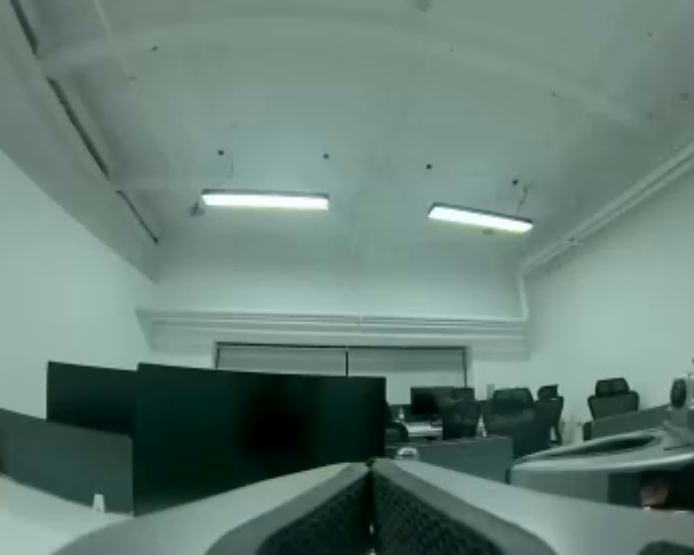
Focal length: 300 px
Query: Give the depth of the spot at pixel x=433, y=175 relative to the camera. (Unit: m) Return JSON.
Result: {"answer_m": 3.23}
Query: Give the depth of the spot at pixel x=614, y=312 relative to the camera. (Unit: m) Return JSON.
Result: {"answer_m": 2.62}
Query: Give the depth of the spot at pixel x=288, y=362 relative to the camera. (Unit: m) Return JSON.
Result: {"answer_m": 3.84}
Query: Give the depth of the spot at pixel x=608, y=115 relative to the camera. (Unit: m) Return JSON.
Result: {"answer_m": 2.15}
